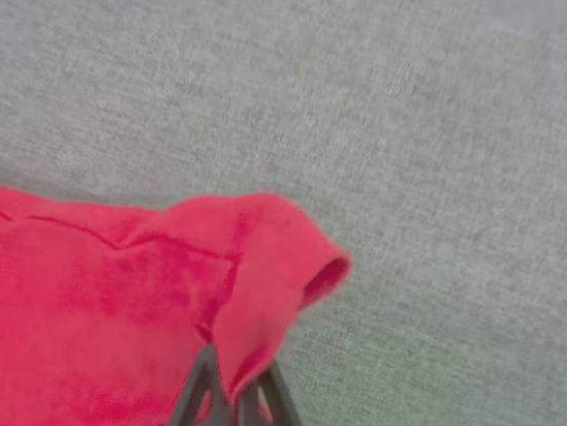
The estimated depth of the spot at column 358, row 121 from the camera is 17.6 cm.
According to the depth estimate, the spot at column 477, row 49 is 19.1 cm from the camera.
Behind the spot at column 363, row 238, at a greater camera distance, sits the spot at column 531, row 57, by 2.9 cm.
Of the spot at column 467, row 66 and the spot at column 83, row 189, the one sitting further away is the spot at column 467, row 66.
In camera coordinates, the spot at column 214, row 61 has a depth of 17.8 cm.
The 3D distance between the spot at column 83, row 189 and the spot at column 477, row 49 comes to 14.2 cm.
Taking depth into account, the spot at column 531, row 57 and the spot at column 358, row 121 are 6.7 cm apart.
